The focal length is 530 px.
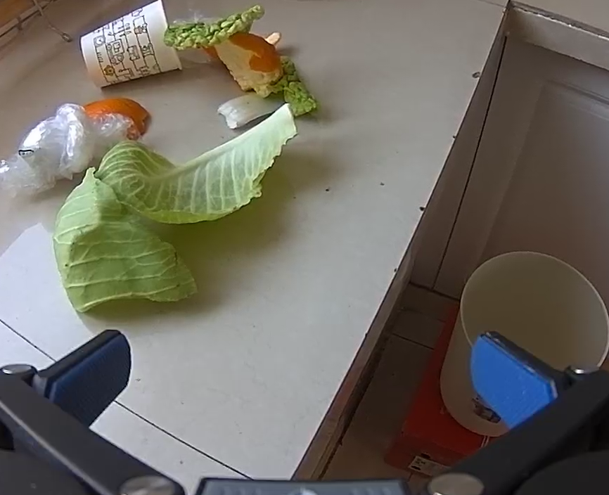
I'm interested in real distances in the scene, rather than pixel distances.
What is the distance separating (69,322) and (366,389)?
92.5cm

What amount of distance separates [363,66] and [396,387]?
0.836 meters

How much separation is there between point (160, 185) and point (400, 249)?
0.164 metres

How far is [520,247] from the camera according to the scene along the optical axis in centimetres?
96.2

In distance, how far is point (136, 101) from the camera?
0.422 m

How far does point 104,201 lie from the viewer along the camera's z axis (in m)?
0.284

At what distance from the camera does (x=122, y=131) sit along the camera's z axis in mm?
377

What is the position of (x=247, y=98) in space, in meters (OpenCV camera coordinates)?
(-0.048, -0.124, 0.425)

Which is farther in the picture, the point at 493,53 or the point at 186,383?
the point at 493,53

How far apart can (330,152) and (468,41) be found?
24.0cm

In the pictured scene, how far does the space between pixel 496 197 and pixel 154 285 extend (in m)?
0.761

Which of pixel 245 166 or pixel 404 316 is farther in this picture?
pixel 404 316

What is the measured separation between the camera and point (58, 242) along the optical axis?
285 millimetres

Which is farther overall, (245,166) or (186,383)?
(245,166)

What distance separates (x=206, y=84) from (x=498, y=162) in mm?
577

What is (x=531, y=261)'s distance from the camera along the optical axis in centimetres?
77.5

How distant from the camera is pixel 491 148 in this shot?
83.6 centimetres

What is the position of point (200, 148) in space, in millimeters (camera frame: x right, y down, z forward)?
(-80, -77, 397)

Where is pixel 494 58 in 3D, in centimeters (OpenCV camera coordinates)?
(22.1, -21.7, 55.2)

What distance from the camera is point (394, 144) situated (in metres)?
0.400

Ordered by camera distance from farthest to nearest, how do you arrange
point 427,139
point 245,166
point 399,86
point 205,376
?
point 399,86 → point 427,139 → point 245,166 → point 205,376

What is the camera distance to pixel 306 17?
20.93 inches

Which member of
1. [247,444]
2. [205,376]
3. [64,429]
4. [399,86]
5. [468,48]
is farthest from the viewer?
[468,48]
